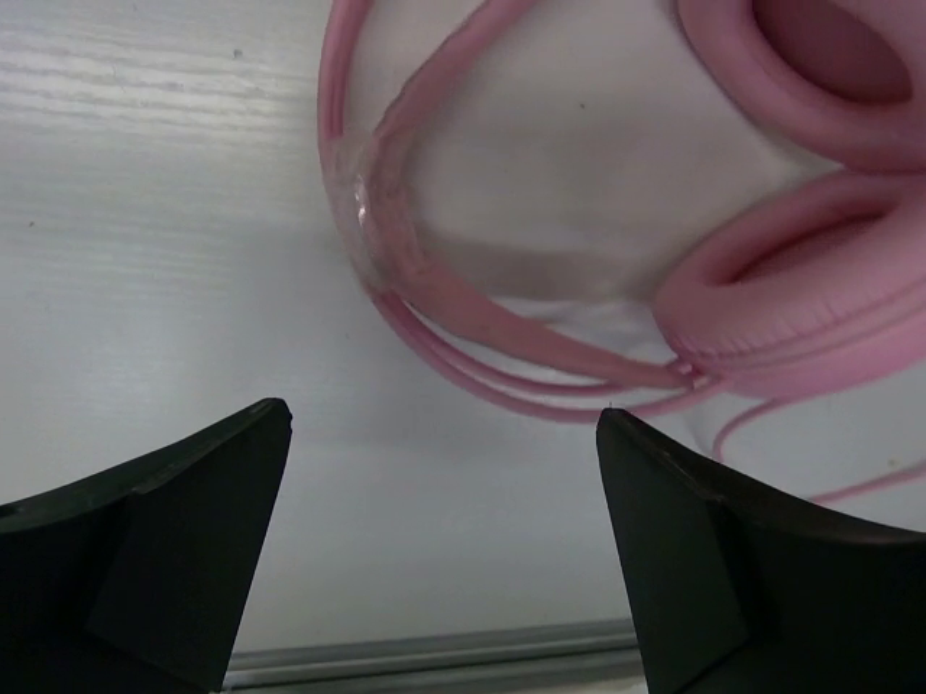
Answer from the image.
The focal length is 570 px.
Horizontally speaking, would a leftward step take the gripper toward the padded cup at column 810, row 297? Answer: No.
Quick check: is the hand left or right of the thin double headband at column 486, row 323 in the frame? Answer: left
